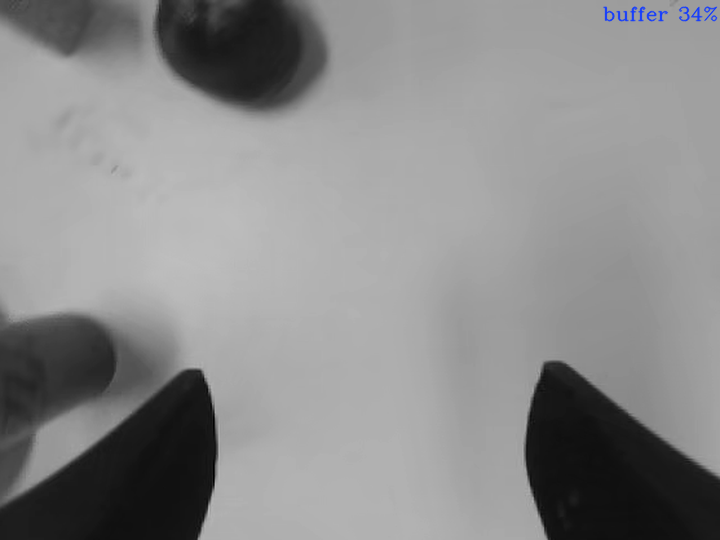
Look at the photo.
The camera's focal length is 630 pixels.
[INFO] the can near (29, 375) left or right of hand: left
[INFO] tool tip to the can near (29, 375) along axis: 15.1cm
